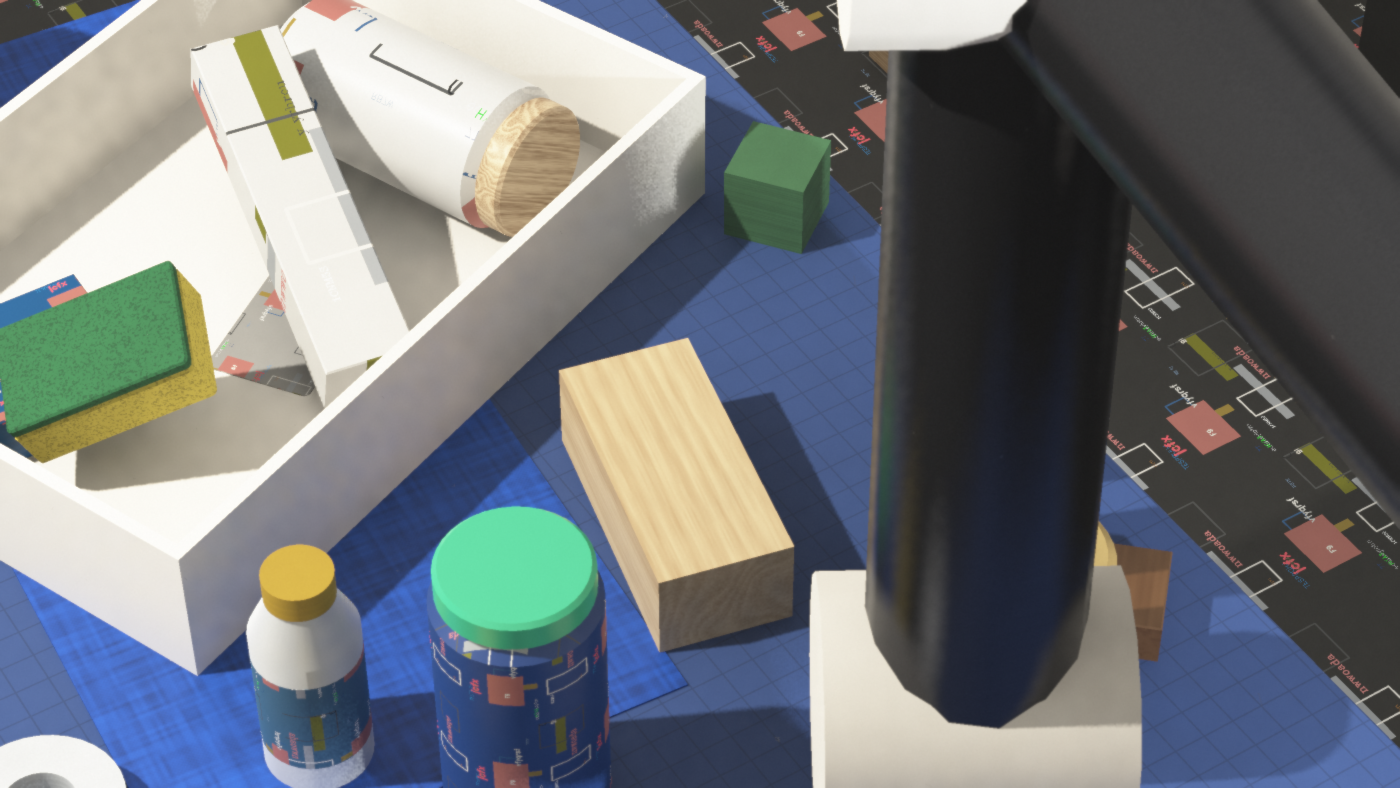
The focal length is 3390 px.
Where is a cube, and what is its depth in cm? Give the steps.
Pixel: (777, 187)
Edge pixels: (762, 243), (790, 130)
Apparent size = sqrt((790 - 762)^2 + (243 - 130)^2) = 116 px
True size ≈ 5.6 cm
Distance from the camera = focal length * true size / apparent size = 3390 * 5.6 / 116 = 163.7 cm
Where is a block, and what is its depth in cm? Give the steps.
Pixel: (676, 495)
Edge pixels: (602, 526), (749, 459)
Apparent size = sqrt((749 - 602)^2 + (526 - 459)^2) = 162 px
True size ≈ 7.3 cm
Distance from the camera = focal length * true size / apparent size = 3390 * 7.3 / 162 = 152.8 cm
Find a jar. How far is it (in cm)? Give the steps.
Pixel: (519, 653)
Edge pixels: (431, 651), (606, 645)
Apparent size = sqrt((606 - 431)^2 + (651 - 645)^2) = 175 px
True size ≈ 6.9 cm
Distance from the camera = focal length * true size / apparent size = 3390 * 6.9 / 175 = 133.7 cm
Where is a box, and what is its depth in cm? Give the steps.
Pixel: (297, 207)
Edge pixels: (251, 231), (348, 191)
Apparent size = sqrt((348 - 251)^2 + (231 - 191)^2) = 105 px
True size ≈ 4.9 cm
Distance from the camera = focal length * true size / apparent size = 3390 * 4.9 / 105 = 158.2 cm
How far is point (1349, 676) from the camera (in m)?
2.67
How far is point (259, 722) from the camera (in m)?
1.41
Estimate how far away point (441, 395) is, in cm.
153.8
